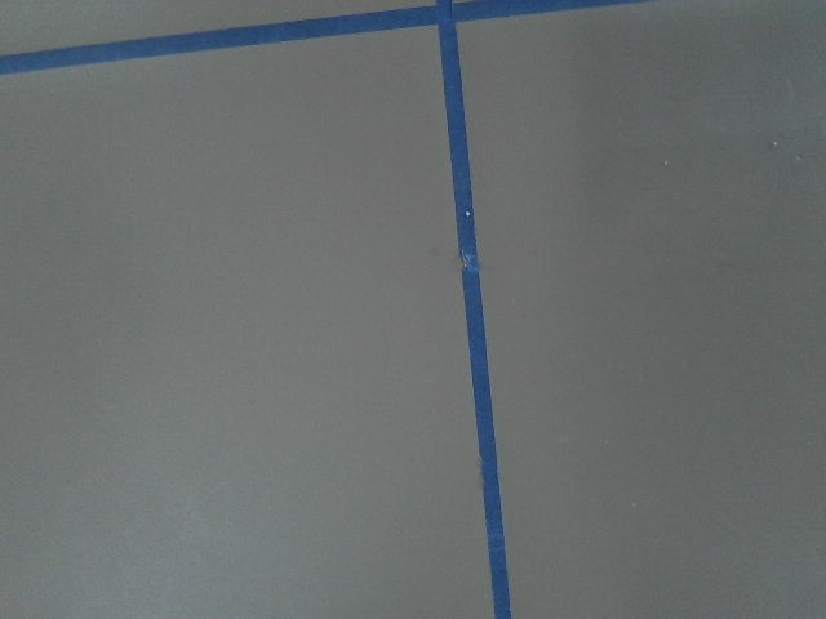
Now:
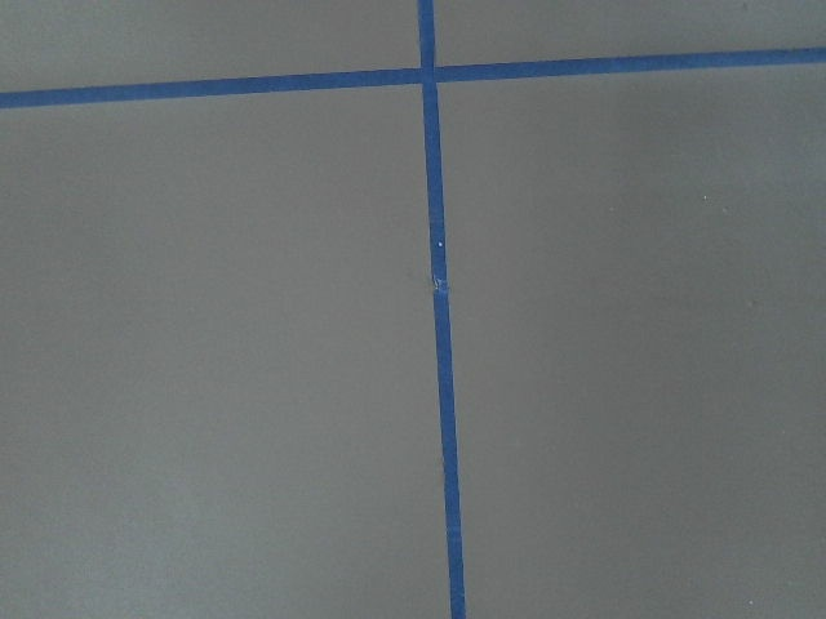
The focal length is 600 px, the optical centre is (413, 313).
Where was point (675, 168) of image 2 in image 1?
[739, 111]
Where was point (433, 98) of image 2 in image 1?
[451, 41]
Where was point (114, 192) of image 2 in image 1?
[88, 172]
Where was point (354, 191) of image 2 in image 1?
[365, 157]
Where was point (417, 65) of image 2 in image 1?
[432, 2]
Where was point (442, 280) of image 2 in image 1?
[471, 256]
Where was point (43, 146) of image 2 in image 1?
[3, 122]
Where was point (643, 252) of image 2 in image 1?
[704, 211]
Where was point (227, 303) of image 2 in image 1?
[226, 294]
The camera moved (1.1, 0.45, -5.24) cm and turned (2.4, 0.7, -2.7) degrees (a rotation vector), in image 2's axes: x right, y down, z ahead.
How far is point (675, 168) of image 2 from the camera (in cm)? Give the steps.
In image 1: (739, 111)
Lens distortion: small
With the camera's turn undone = (739, 111) rotated by (-2.4, -0.7, 2.7) degrees = (734, 155)
Parallax in x = 734 - 675 = 59 px
Pixels from centre = 734 - 413 = 321 px
Depth = (focal length * move right - pixels from centre * move ahead) / parallax = (600 * 1.1 - 321 * (-5.24)) / 59 = (660 - (-1682.04)) / 59 = 2342.04 / 59 = 39.7 cm
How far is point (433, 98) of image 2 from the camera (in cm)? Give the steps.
In image 1: (451, 41)
Lens distortion: small
With the camera's turn undone = (451, 41) rotated by (-2.4, -0.7, 2.7) degrees = (455, 73)
Parallax in y = 73 - 98 = -25 px
Pixels from centre = 73 - 313 = -240 px
Depth = (focal length * move down - pixels from centre * move ahead) / parallax = (600 * 0.45 - (-240) * (-5.24)) / (-25) = (270 - 1257.6) / (-25) = -987.6 / (-25) = 39.5 cm
